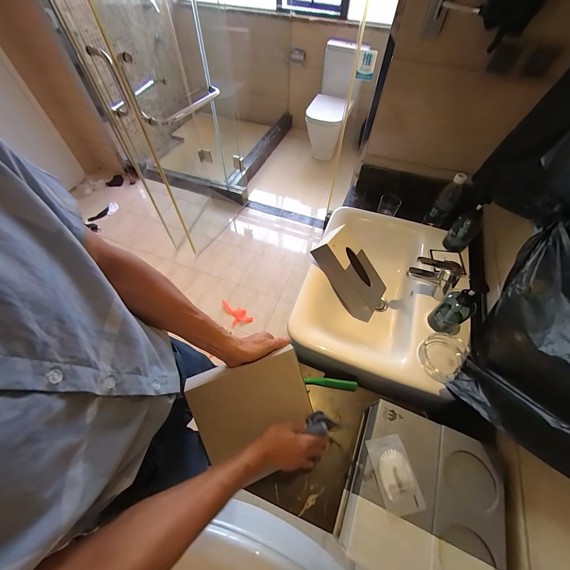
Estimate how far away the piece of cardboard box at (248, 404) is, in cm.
49.4
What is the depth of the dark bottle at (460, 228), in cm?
74.5
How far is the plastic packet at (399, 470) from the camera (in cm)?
45.6
